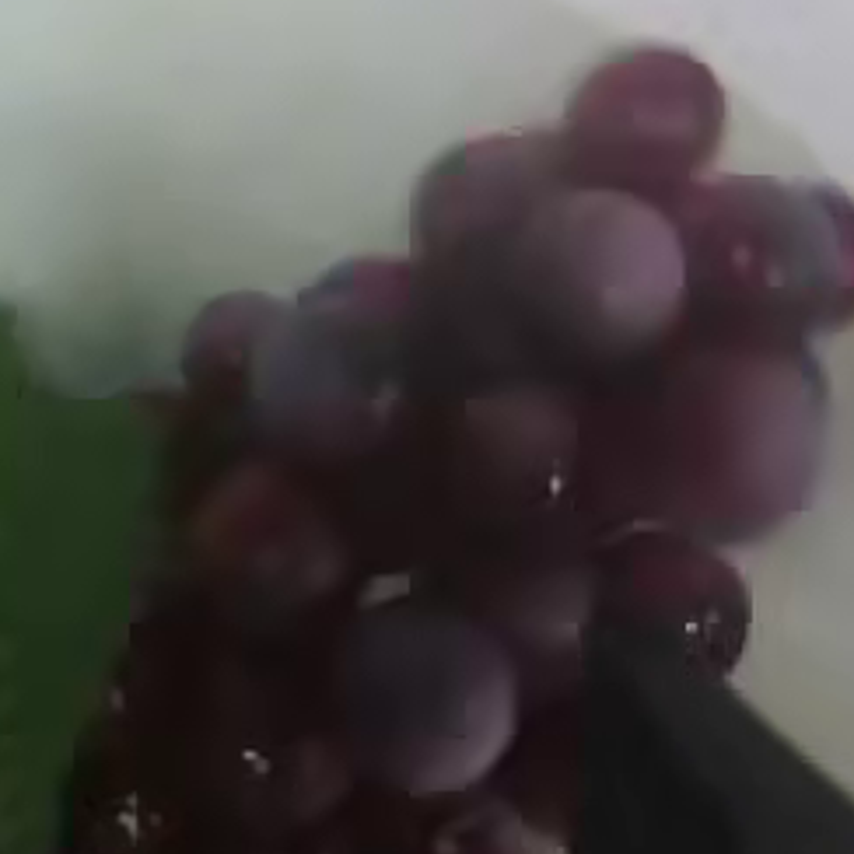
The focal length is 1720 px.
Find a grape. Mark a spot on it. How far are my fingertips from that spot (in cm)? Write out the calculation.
Where the fingertips would meet: at (276, 739), depth ≈ 12.0 cm
Grape: at (425, 684), depth ≈ 17.3 cm
Forward = object depth - fingertip depth = 17.3 - 12.0 = 5.3 cm
Right of the fingertips ≈ 1.6 cm
Down from the fingertips ≈ 0.8 cm
Total distance = √(forward² + right² + down²) = √(5.3² + 1.6² + 0.8²) = 5.6 cm
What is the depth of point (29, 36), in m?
0.231
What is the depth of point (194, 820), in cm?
18.4
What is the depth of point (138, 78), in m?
0.236
